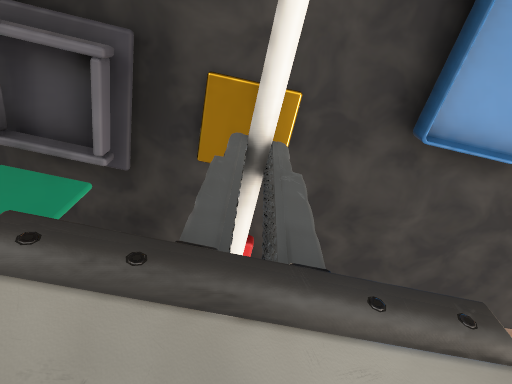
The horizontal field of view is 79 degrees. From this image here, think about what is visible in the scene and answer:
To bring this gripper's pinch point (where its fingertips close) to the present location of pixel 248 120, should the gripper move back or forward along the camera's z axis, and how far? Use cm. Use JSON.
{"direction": "forward", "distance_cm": 5.8}

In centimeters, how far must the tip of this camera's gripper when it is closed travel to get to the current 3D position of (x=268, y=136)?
2.0

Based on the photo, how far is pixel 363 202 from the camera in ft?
1.007

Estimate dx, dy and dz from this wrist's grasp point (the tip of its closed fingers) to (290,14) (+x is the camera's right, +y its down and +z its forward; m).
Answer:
(0.018, -0.066, -0.048)

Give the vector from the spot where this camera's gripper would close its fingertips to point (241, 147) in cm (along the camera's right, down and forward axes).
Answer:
(-0.9, 0.0, -2.9)

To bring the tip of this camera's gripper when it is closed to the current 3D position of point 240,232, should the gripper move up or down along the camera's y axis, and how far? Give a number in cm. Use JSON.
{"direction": "down", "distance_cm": 5.5}

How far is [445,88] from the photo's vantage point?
0.235 m

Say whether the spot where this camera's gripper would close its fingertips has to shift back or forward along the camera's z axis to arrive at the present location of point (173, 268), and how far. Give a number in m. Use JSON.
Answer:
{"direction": "back", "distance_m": 0.136}

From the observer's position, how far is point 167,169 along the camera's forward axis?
11.66 inches

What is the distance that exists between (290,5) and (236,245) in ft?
0.515

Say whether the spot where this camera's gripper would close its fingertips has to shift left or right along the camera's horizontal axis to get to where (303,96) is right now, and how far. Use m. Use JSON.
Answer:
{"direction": "right", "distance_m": 0.040}

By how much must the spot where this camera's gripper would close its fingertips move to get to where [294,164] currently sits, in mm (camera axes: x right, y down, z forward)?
(36, -1, 83)

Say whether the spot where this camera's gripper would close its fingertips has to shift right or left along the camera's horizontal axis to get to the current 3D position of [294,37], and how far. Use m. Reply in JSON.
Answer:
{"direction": "right", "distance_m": 0.020}

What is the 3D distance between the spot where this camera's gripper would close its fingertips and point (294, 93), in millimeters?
79

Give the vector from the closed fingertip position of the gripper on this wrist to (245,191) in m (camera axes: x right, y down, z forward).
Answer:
(-0.007, 0.025, 0.002)

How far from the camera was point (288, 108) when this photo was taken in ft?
0.849

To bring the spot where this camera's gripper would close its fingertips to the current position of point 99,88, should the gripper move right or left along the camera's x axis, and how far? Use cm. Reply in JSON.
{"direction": "left", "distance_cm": 11.6}

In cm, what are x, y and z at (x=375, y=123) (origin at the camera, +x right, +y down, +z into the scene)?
(10.4, -6.0, 26.9)
